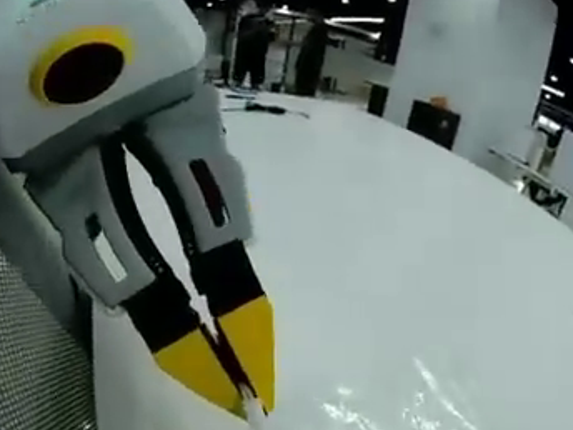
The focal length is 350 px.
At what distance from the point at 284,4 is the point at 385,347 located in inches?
216.20

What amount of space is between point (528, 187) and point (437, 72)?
63.50 inches

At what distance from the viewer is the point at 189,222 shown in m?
0.13

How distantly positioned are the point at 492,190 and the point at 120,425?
103.9cm

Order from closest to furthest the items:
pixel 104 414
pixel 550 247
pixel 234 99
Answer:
pixel 104 414
pixel 550 247
pixel 234 99

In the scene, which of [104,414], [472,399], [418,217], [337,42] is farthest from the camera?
[337,42]

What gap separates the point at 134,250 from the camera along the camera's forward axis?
0.12 m

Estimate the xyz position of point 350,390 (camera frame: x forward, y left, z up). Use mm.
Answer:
(213, -45, -117)

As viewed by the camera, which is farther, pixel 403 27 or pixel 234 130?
pixel 403 27

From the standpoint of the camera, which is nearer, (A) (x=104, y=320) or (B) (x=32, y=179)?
(B) (x=32, y=179)

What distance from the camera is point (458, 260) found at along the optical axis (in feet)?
1.42

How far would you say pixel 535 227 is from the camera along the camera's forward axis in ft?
2.38

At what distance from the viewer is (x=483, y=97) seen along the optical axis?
7.004 feet

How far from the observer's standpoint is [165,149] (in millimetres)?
122

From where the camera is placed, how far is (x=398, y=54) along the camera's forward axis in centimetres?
252.6

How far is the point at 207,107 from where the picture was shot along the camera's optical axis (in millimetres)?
126

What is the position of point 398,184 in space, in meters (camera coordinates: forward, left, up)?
(0.677, -0.222, 0.067)

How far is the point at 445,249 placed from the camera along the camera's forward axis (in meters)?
0.45

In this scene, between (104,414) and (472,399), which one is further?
(472,399)

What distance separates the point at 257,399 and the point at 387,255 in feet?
0.98

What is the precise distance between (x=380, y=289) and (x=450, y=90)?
2428mm

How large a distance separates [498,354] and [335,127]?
0.92m

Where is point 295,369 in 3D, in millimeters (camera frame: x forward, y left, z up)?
(223, -7, -104)
